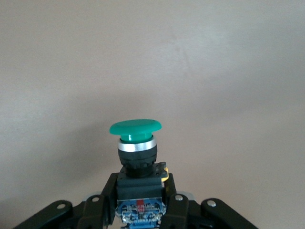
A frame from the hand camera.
(1) Compare the button at pixel (137, 157) with the spot at (259, 188): which one is closer to the camera?
Solution: button at pixel (137, 157)
(2) Checking: how far is the spot at (143, 207) from my camera right now (mm)? Digits only.
Solution: 135
(3) Using depth, how far is the button at pixel (137, 157) from the spot at (238, 78) (mm)? Digits only.
Solution: 279
